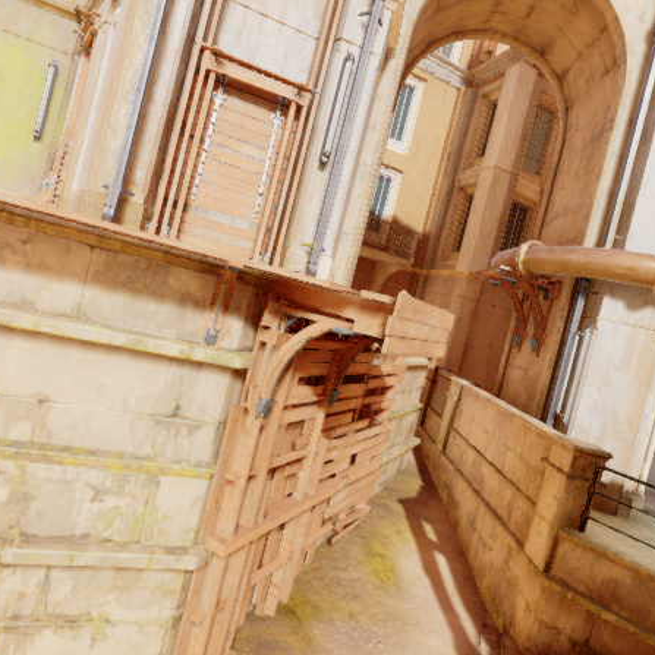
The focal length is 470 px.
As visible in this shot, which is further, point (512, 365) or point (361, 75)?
point (512, 365)

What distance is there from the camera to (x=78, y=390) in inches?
190

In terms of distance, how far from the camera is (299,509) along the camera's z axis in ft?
21.4

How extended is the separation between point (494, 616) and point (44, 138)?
12973mm

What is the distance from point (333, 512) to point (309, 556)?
0.77 metres

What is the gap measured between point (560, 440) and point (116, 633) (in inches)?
235

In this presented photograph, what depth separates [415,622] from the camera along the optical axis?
23.7 ft

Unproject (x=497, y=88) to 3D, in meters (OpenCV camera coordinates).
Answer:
(6.71, -9.36, 17.72)

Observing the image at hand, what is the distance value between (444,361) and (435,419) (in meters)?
4.36

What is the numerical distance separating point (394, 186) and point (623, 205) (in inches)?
465

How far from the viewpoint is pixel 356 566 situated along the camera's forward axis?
821 centimetres

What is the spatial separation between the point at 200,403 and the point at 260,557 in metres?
2.63

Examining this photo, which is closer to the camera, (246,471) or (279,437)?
(246,471)

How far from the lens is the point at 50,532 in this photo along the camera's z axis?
15.9 feet

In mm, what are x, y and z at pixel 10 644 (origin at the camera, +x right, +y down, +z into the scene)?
(-3073, 3093, 4890)

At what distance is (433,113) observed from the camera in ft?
62.3

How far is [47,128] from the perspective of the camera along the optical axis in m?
10.7

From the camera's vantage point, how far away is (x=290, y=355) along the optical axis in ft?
16.7

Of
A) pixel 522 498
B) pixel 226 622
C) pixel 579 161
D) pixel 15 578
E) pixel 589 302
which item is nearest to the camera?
pixel 15 578

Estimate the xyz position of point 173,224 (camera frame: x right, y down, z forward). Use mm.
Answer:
(-2123, -1443, 6689)

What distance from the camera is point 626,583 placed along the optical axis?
577 cm

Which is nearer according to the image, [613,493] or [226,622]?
[226,622]

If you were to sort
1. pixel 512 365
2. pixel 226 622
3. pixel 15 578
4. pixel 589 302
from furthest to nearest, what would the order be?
pixel 512 365 → pixel 589 302 → pixel 226 622 → pixel 15 578
